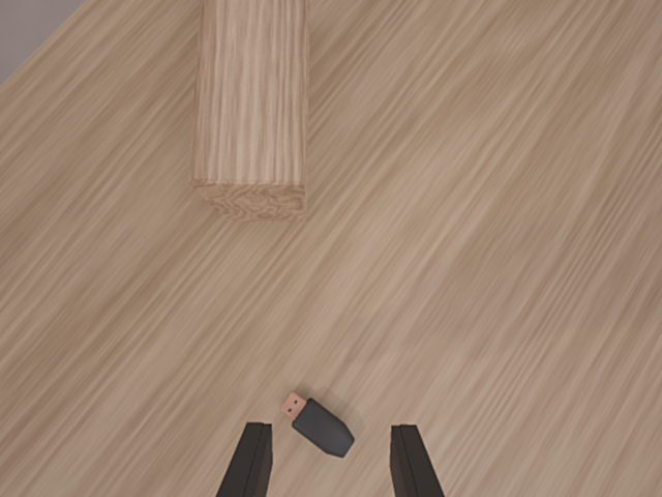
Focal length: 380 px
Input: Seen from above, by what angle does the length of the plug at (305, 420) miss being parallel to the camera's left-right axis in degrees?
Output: 37
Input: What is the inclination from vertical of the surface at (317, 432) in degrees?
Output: 89
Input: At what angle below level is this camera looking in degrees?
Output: 81
